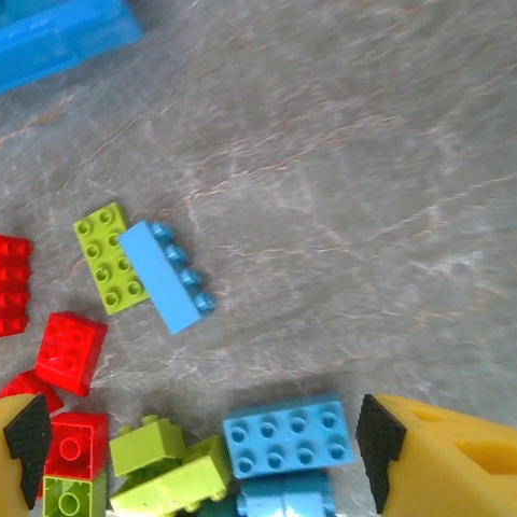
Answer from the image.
Question: If the gripper's shell got scuffed by the lime green lego located at (97, 231), which side, right or left in the camera's view, would the scuff least likely be on?
Answer: right

Question: If the image is read out row by row starting from the top, is the green square lego located at (150, 447) reached after the light-blue brick located at (171, 284)?
Answer: yes

Question: Suppose you stand behind the camera facing the same way. Which shoulder, left or right, is the light-blue brick located at (171, 284) farther from?
Answer: right

